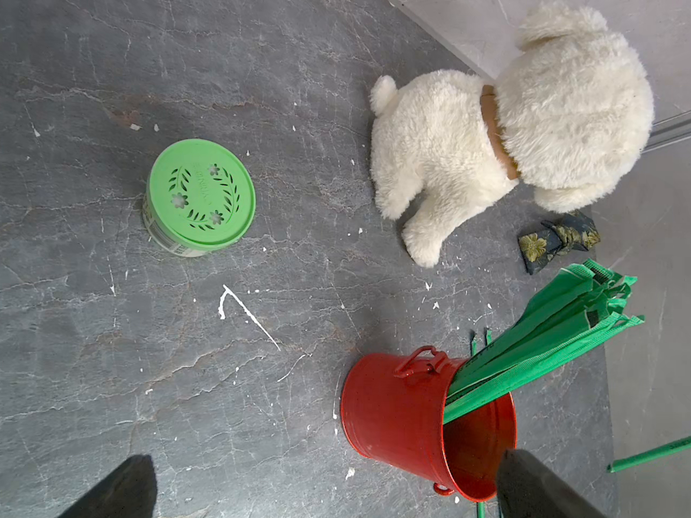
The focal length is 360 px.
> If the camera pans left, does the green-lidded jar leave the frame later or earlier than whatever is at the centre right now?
Later.
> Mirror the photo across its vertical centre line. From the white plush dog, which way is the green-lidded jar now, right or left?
Right.
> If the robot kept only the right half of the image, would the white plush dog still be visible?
Yes.
